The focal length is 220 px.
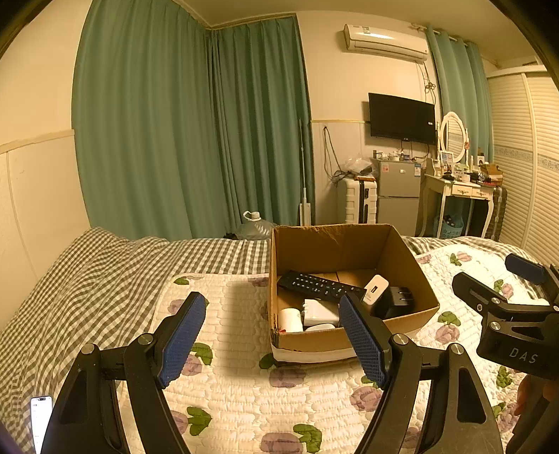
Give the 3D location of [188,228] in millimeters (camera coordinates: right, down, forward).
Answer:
(-657, 4, 1474)

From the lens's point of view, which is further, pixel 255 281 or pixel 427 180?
pixel 427 180

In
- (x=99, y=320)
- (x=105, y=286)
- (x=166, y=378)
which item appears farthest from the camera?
(x=105, y=286)

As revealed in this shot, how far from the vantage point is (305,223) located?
7.333ft

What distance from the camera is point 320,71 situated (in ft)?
5.568

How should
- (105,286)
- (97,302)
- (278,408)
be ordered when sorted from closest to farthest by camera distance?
(278,408), (97,302), (105,286)

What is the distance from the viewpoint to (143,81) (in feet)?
2.959

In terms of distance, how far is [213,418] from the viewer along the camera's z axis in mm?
172

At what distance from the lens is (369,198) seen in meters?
1.629

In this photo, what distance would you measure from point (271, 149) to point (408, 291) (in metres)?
1.980

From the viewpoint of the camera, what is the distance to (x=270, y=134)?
199.4 centimetres

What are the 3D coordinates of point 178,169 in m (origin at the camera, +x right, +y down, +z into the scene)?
(-0.689, -0.404, 1.342)

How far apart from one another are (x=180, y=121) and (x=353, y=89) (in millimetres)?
1566

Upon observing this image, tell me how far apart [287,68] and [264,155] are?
0.963 m

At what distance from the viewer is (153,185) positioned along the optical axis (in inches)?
44.52

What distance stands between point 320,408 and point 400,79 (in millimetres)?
2469

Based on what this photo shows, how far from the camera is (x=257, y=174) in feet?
7.118

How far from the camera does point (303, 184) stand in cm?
215.2

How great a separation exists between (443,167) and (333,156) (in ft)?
3.651

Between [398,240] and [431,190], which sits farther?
[431,190]

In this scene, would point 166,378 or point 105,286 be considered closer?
point 166,378

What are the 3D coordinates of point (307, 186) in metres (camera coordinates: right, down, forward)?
(0.284, -0.404, 2.138)

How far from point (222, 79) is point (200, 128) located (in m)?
0.703
